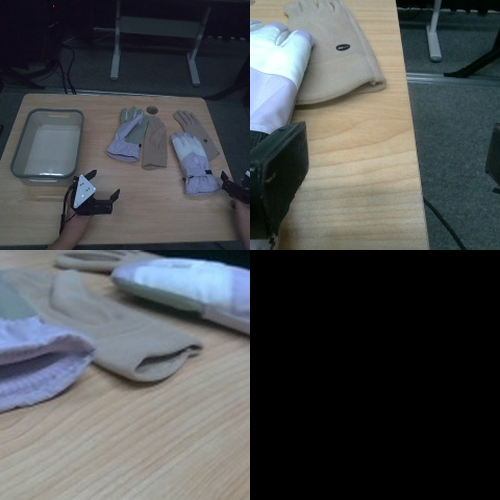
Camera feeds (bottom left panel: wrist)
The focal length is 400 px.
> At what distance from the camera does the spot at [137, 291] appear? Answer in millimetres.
380
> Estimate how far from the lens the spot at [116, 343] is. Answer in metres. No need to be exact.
0.31
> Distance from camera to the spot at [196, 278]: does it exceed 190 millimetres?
Yes
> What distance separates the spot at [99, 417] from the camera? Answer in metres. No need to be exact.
0.23
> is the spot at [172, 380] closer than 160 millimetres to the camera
No
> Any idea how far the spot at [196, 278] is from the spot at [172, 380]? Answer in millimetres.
124
